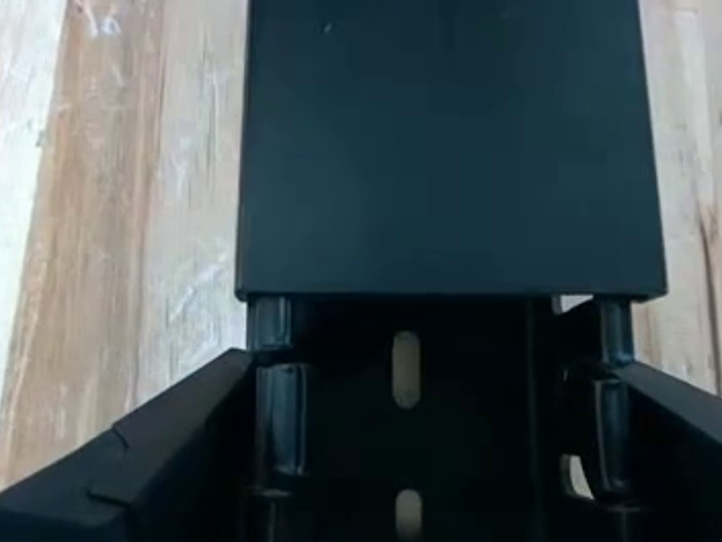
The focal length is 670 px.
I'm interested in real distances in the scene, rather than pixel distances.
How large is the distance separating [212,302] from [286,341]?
1.58 inches

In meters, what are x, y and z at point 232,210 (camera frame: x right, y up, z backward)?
(-0.024, 0.011, -0.126)

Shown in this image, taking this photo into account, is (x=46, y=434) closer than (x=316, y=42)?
No

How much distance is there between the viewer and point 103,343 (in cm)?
12.2

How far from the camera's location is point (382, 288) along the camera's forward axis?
0.08 m

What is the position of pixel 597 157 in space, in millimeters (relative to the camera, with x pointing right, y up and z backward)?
(31, 15, -85)

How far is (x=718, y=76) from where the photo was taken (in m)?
0.13

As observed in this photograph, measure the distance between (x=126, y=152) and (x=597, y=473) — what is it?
3.94 inches

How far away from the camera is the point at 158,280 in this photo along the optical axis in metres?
0.12

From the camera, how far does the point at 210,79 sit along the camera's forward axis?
0.13 meters

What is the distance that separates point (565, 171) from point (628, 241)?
0.01 meters

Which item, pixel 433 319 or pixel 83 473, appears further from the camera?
pixel 433 319

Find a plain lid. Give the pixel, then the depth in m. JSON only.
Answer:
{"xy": [448, 93], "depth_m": 0.087}

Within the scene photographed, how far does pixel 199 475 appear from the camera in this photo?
0.254ft

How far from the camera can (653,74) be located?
5.15 inches

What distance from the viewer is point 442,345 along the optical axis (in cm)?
10.0

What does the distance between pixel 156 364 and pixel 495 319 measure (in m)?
0.06

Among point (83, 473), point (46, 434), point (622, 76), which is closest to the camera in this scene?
point (83, 473)
